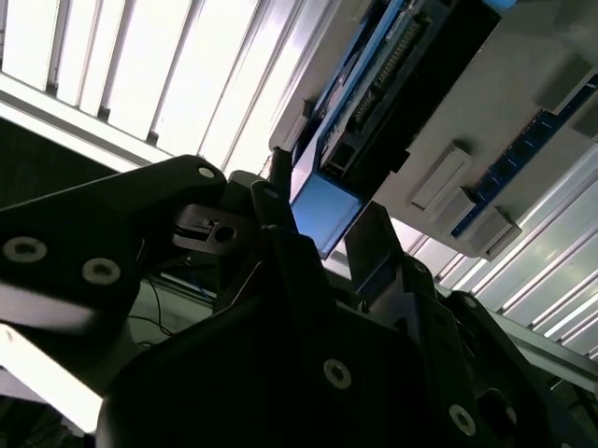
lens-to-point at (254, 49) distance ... 0.252 meters.
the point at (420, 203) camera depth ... 0.286 meters.
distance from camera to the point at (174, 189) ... 0.094 meters.
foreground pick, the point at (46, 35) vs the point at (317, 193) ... The point at (317, 193).
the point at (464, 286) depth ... 0.344 meters.
